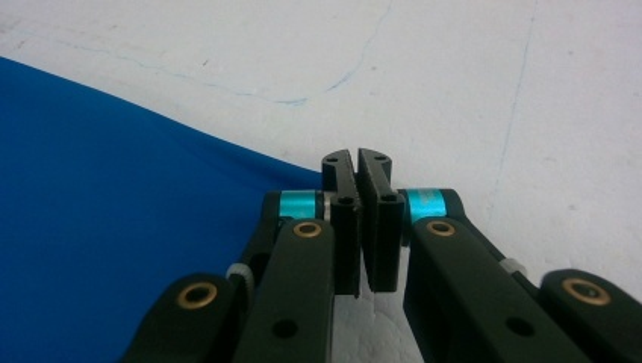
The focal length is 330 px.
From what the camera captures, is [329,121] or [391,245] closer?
[391,245]

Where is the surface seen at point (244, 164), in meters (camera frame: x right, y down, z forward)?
(-0.031, -0.007, 0.134)

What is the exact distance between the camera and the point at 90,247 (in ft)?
0.387

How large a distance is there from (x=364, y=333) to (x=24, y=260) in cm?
12.2

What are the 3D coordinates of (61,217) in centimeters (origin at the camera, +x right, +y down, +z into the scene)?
(-9.9, 1.4, 12.5)

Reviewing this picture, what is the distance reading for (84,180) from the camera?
132mm

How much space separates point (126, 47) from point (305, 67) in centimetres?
10.6

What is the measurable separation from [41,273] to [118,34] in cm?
14.3

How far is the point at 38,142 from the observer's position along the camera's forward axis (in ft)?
0.471

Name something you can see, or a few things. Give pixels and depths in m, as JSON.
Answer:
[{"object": "cloth", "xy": [114, 227], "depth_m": 0.122}]

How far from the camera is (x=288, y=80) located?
0.516ft

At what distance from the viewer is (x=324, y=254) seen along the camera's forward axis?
0.213ft

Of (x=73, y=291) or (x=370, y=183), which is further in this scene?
(x=73, y=291)

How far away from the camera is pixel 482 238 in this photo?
3.03 inches

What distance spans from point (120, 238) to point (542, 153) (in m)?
0.161

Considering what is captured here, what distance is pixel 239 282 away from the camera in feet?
0.208

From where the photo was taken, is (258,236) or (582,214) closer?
(258,236)

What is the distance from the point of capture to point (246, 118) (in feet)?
0.485
